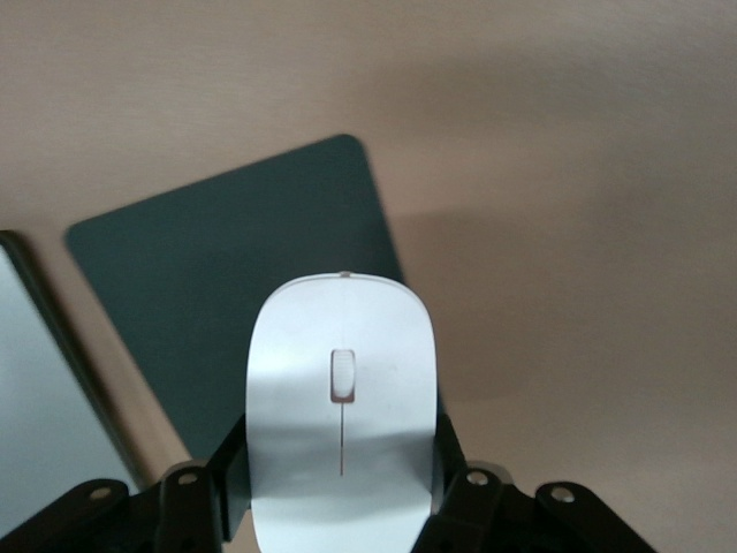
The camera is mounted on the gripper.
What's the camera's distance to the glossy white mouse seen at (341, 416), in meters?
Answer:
The z-distance from the camera to the glossy white mouse seen at (341, 416) is 0.130 meters.
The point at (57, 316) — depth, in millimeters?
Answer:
The distance between the lens and the point at (57, 316) is 240 millimeters.
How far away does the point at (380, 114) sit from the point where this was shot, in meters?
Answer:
The distance between the lens and the point at (380, 114) is 0.204 meters.
